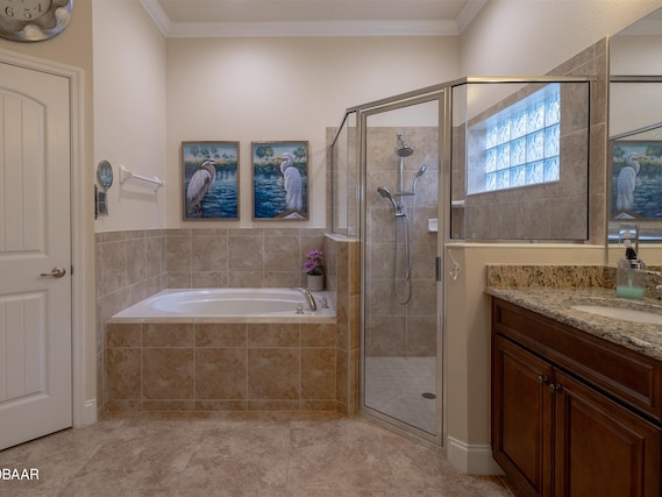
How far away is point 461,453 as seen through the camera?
76.6 inches

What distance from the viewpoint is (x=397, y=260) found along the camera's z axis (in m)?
2.49

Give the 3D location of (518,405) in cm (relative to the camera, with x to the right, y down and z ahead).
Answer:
(79, 66, 166)

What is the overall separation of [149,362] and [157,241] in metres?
1.25

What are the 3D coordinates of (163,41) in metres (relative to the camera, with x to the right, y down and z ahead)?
(-1.53, -1.89, 3.47)

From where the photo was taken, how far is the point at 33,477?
180 cm

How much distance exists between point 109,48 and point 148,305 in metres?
1.80

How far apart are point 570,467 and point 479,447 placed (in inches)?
26.1

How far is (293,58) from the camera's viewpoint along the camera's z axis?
359 centimetres

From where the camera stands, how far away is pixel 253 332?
2482mm

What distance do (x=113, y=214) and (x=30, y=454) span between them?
4.78 ft

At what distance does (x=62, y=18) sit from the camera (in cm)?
212

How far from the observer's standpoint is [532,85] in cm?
213

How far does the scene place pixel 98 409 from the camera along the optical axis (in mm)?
2344

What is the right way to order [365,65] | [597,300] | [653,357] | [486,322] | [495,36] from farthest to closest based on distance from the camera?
1. [365,65]
2. [495,36]
3. [486,322]
4. [597,300]
5. [653,357]

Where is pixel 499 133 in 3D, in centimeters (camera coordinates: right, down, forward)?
(103, -71, 242)

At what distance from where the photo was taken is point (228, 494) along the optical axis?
1719mm

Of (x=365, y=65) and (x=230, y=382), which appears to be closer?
(x=230, y=382)

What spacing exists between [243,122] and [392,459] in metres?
2.99

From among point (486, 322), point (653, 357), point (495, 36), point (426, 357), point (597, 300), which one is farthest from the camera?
point (495, 36)

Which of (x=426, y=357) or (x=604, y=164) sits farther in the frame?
(x=426, y=357)

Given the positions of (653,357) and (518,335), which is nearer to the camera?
(653,357)

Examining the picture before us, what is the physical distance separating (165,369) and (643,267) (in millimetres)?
2578
